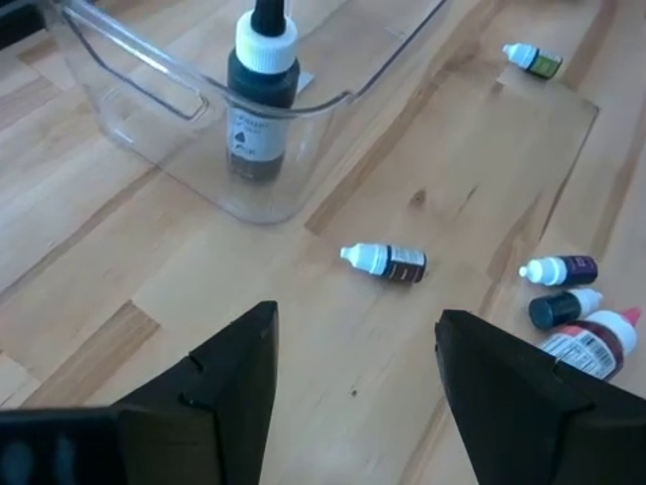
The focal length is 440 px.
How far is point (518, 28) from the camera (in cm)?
40.7
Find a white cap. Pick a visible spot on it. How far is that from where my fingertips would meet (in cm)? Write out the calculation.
Where the fingertips would meet: at (363, 323), depth ~ 11.0 cm
White cap: at (267, 54), depth ~ 19.3 cm
Ahead = object depth - fingertip depth = 19.3 - 11.0 = 8.3 cm
Right of the fingertips ~ -3.5 cm
Down from the fingertips ~ -10.4 cm
Total distance = sqrt(ahead**2 + right**2 + down**2) = sqrt(8.3**2 + (-3.5)**2 + (-10.4)**2) = 13.8 cm
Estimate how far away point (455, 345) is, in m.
0.094
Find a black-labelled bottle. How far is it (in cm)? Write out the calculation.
Pixel: (395, 263)
Edge pixels: (341, 254), (424, 268)
Size in pixels = sqrt((424 - 341)**2 + (268 - 254)**2) = 84 px
Real size ~ 4.8 cm
Distance = focal length * real size / size in pixels = 440 * 4.8 / 84 = 25.1 cm
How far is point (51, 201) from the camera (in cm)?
24.3
